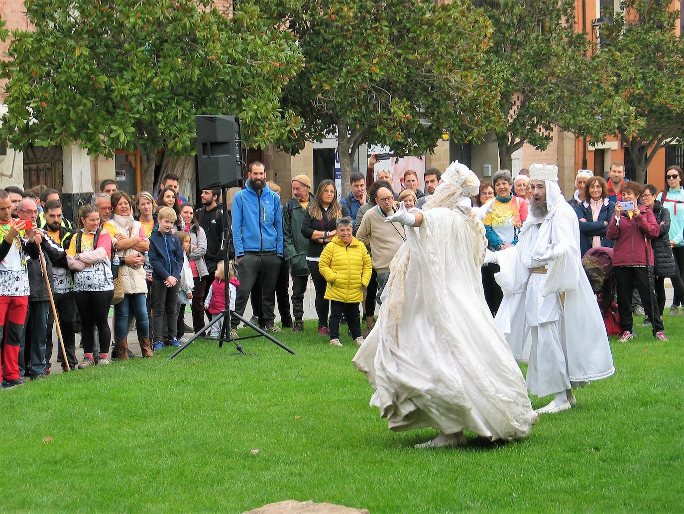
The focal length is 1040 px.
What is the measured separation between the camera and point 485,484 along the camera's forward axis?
21.2 feet

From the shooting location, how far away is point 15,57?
17188 millimetres

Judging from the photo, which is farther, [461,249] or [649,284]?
[649,284]

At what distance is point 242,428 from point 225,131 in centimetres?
439

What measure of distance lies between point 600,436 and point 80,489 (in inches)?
146

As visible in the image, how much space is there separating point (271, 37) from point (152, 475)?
13302 mm

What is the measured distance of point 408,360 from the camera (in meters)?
7.18

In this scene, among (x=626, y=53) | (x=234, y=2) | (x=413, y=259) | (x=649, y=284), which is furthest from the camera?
(x=626, y=53)

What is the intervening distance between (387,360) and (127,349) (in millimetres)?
5429

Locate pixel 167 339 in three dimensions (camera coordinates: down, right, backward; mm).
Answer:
(1012, -2137, -12711)

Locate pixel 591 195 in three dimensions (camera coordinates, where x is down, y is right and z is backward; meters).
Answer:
(-0.80, 3.21, -13.38)

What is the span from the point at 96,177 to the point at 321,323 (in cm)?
1317

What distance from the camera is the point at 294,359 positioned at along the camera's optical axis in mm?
11289

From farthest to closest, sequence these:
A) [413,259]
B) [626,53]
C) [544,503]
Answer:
[626,53] → [413,259] → [544,503]

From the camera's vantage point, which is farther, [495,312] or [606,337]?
[495,312]

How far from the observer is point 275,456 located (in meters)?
7.32

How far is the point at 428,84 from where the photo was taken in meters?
23.9

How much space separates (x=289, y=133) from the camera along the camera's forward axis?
22703 mm

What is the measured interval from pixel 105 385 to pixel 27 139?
860 cm

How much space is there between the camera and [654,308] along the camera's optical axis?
1254cm

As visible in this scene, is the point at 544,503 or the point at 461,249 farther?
the point at 461,249

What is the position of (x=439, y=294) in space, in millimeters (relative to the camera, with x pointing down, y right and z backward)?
(264, 680, -7254)

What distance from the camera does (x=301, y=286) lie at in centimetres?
1379
